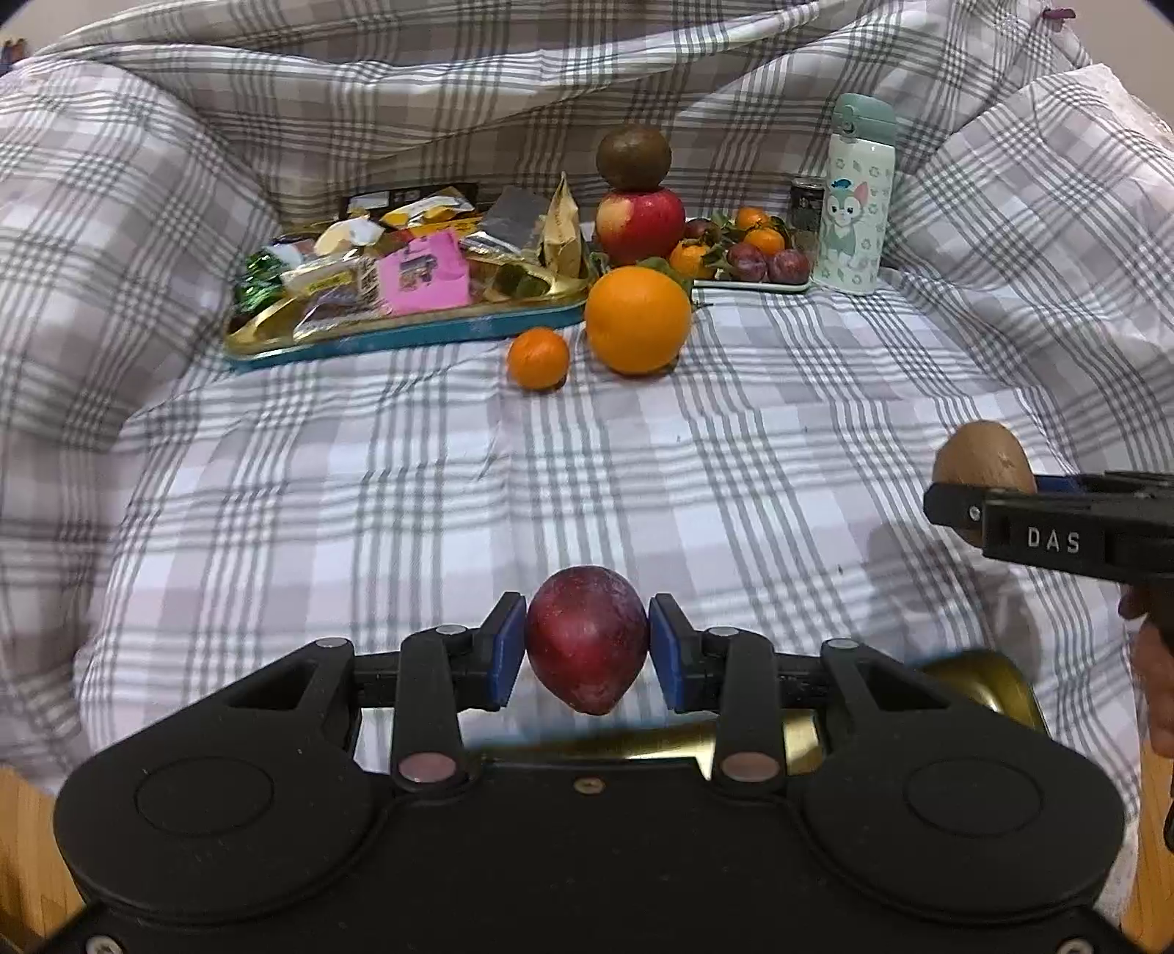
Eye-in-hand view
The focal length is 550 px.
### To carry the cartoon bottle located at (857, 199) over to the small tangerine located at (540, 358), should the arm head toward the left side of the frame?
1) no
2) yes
2

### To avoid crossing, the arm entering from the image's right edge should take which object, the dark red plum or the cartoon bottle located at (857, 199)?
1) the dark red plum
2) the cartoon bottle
2

